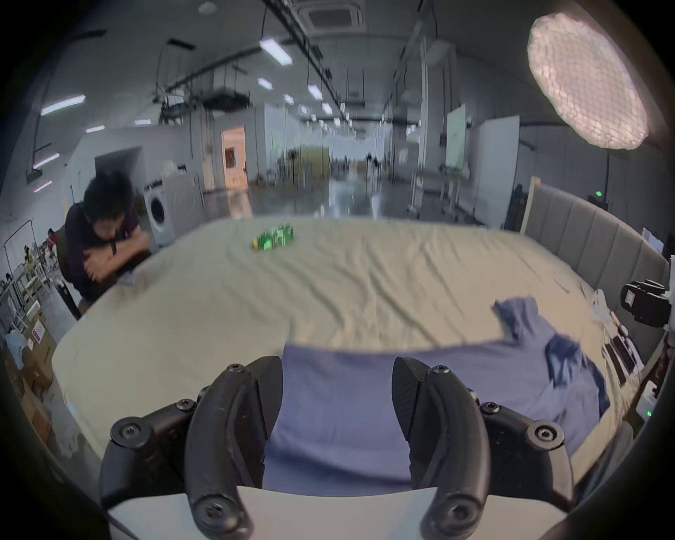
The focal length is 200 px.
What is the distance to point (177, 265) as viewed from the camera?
56.6 centimetres

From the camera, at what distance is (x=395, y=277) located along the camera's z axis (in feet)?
1.680

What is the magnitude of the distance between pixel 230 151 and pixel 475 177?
7.408m

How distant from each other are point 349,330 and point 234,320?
0.235 metres

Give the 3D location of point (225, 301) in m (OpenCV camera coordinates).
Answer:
(-0.261, 0.071, 0.420)

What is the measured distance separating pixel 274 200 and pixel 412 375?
4548 millimetres

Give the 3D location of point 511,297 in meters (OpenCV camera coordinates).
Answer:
(0.489, 0.075, 0.421)

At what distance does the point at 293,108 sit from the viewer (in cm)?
564.8

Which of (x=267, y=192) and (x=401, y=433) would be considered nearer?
(x=401, y=433)

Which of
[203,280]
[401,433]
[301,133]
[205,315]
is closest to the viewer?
[401,433]

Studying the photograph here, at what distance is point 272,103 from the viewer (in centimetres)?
520.0

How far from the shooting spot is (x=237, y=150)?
566.6 centimetres

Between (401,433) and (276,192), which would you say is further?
(276,192)

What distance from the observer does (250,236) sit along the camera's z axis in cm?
78.4

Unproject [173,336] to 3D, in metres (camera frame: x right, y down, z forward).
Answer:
(-0.341, 0.136, 0.309)

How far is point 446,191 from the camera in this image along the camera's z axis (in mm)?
4403

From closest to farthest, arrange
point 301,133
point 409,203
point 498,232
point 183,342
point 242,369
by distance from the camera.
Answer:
point 242,369 → point 183,342 → point 498,232 → point 409,203 → point 301,133

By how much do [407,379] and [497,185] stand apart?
343.0cm

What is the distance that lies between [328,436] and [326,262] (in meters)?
0.449

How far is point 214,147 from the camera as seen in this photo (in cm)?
549.4

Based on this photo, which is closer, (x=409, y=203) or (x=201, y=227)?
(x=201, y=227)

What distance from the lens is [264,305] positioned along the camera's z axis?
413mm

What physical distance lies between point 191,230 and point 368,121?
6.628 metres
